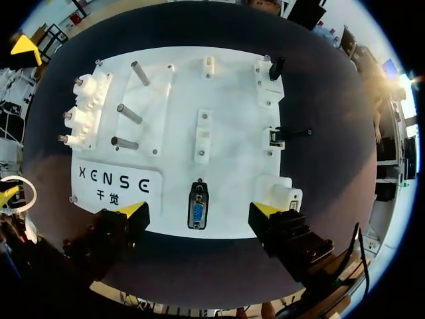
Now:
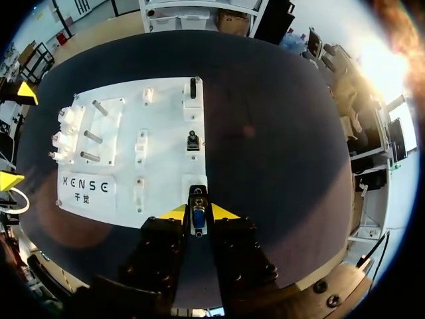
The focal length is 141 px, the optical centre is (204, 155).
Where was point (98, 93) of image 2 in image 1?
[131, 59]
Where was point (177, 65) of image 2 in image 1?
[237, 38]
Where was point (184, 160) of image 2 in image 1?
[259, 157]
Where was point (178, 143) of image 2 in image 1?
[251, 134]
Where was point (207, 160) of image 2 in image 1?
[283, 159]
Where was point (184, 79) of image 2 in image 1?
[252, 55]
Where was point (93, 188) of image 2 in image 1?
[126, 185]
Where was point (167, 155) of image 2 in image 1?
[239, 148]
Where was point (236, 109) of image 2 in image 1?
[306, 102]
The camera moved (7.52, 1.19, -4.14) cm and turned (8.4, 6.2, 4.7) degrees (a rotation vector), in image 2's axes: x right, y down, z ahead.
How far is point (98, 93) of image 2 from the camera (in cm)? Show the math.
In image 1: (131, 59)
Lens distortion: too large to triangulate
Estimated depth: about 20.8 cm
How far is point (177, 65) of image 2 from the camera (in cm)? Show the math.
In image 1: (237, 38)
Lens distortion: too large to triangulate
Estimated depth: about 24.1 cm
